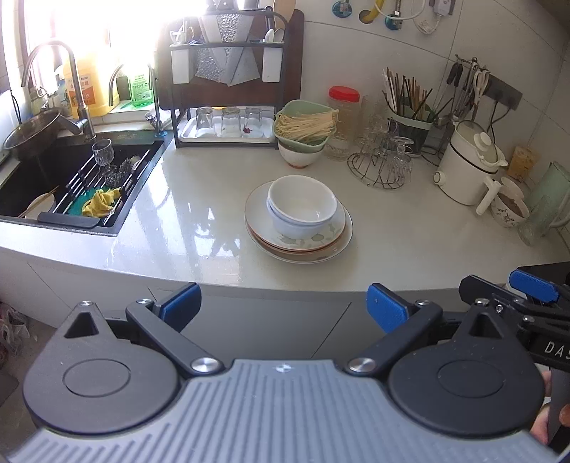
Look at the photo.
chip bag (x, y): not found
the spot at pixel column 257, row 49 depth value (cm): 54.0
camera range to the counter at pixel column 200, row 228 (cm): 50.1
